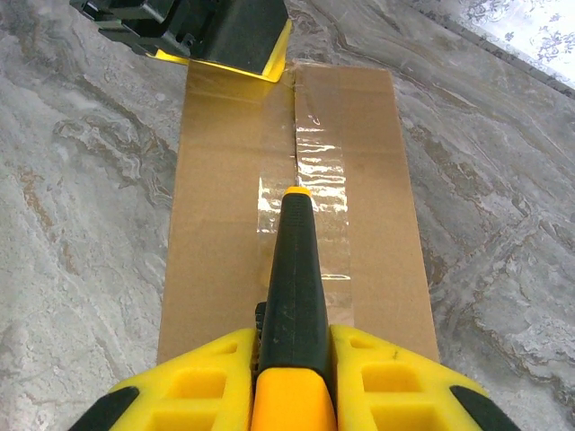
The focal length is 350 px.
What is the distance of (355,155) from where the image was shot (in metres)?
0.20

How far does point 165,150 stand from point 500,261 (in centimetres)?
38.3

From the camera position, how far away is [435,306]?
354mm

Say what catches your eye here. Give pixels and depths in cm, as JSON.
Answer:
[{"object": "tan express box", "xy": [225, 224], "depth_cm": 17.5}, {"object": "cutter", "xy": [295, 268], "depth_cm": 9.1}]

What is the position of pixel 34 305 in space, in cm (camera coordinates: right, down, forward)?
(-21.7, 7.7, 29.7)

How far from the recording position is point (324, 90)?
0.705ft

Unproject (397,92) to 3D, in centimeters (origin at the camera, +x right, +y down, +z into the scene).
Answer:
(13.9, -15.9, 44.8)

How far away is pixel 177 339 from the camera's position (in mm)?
153

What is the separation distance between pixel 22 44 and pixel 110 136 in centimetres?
15.4

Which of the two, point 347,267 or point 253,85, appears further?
point 253,85

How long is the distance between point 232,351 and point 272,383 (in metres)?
0.02

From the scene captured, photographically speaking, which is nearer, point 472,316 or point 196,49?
point 196,49

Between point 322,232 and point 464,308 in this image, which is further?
point 464,308

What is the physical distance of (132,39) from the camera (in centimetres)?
17.6

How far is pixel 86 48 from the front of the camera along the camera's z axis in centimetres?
39.6

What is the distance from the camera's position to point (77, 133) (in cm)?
35.8

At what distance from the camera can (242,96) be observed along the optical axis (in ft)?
0.67

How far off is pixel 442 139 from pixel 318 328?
419mm
